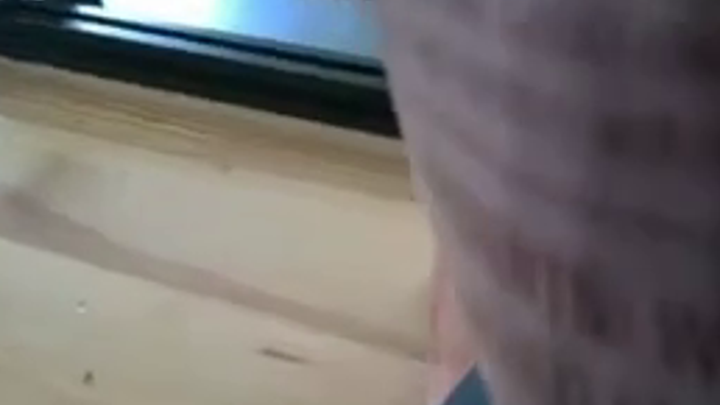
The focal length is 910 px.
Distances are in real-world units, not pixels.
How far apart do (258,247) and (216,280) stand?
1.8 centimetres

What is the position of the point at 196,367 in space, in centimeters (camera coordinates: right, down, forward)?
(-4.2, 4.4, 24.7)

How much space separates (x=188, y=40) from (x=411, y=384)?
0.631ft

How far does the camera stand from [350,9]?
2.44 metres

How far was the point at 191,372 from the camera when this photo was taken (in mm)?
246

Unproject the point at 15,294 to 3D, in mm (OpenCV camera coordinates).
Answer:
(-99, 27, 278)

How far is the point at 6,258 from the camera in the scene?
0.960 feet

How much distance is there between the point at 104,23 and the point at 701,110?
1.226 ft

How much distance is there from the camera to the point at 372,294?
0.27 m

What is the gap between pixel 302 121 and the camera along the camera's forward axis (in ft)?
1.13

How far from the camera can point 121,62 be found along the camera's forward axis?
1.246 feet

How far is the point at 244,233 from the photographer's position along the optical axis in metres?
0.29

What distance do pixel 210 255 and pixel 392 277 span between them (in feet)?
0.19

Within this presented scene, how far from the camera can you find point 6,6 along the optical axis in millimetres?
408

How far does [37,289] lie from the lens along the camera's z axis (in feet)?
0.91

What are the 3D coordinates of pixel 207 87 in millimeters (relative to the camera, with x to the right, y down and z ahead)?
(-57, -44, 363)
